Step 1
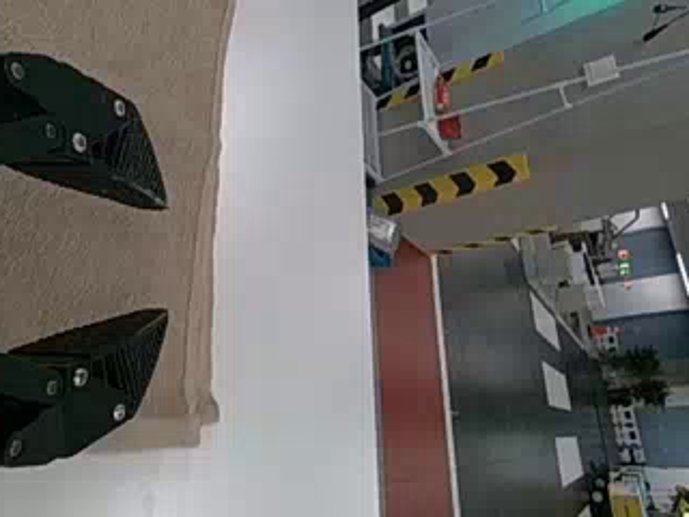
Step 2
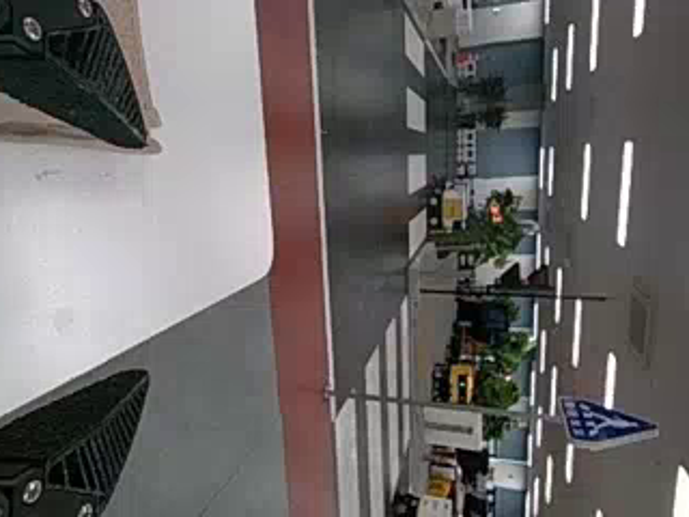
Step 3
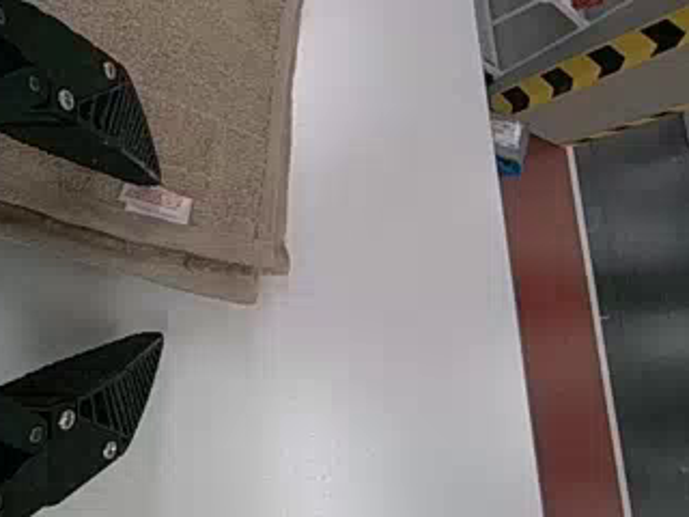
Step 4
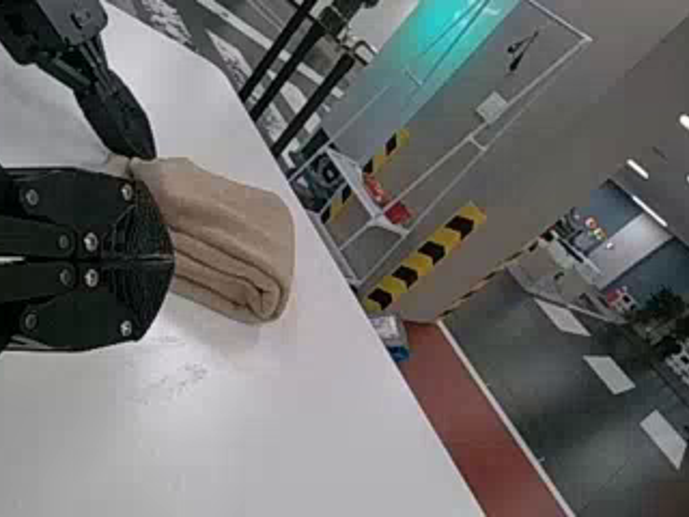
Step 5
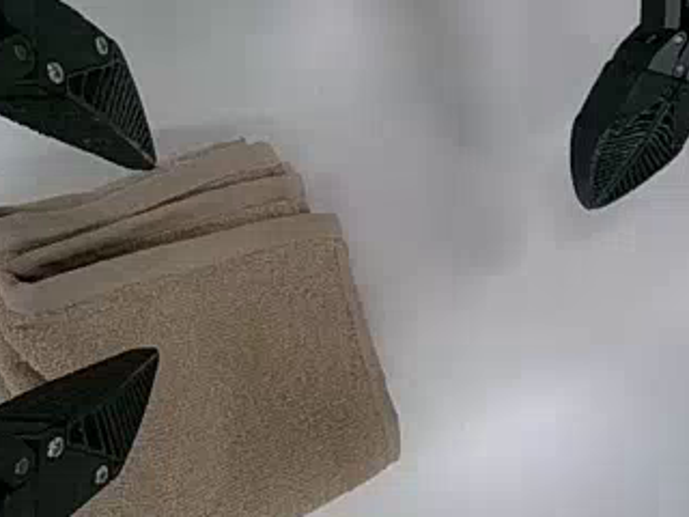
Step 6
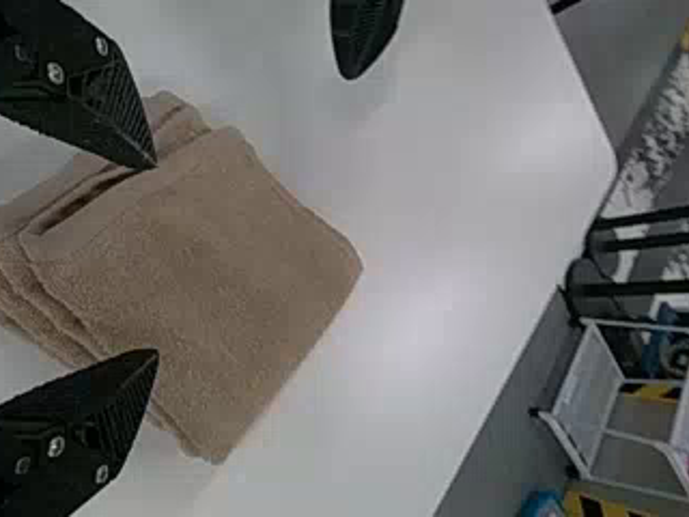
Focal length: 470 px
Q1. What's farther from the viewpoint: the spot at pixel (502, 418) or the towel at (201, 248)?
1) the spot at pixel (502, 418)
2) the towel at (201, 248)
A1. 1) the spot at pixel (502, 418)

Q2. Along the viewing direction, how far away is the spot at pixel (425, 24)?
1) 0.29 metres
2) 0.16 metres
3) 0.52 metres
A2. 3) 0.52 metres

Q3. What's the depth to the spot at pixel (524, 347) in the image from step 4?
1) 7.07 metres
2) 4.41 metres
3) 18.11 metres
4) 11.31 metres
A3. 2) 4.41 metres

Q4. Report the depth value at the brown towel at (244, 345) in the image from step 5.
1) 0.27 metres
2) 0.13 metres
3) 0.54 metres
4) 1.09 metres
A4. 1) 0.27 metres

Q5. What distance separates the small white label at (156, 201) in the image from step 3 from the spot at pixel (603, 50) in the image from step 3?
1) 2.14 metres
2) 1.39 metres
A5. 1) 2.14 metres

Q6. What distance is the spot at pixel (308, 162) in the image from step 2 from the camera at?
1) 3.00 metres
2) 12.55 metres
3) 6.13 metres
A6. 1) 3.00 metres

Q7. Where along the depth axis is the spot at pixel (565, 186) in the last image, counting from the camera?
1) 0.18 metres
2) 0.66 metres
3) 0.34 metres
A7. 2) 0.66 metres

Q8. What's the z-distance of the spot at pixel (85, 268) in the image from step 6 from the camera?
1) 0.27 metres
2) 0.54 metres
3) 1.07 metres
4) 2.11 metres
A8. 1) 0.27 metres

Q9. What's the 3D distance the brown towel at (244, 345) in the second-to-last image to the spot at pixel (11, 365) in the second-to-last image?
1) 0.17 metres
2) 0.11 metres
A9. 2) 0.11 metres

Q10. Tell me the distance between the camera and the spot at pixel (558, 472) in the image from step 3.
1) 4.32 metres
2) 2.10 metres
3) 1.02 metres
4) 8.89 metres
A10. 2) 2.10 metres

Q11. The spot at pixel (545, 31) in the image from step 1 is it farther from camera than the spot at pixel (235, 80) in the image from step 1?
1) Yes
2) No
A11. 1) Yes

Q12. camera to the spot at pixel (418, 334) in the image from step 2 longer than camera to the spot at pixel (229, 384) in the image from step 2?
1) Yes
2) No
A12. 1) Yes

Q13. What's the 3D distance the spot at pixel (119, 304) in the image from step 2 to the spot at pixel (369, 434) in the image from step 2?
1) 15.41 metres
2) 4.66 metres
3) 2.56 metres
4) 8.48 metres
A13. 2) 4.66 metres

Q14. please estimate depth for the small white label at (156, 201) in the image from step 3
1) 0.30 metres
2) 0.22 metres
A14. 2) 0.22 metres

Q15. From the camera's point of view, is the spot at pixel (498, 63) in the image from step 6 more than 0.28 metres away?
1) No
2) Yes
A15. 2) Yes

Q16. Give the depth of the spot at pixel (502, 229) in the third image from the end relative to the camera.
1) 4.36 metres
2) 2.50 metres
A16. 2) 2.50 metres

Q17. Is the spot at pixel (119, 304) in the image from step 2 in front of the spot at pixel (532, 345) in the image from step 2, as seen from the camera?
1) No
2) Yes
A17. 2) Yes

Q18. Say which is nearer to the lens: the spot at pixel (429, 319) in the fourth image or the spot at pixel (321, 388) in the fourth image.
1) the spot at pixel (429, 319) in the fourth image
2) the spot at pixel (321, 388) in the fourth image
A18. 2) the spot at pixel (321, 388) in the fourth image

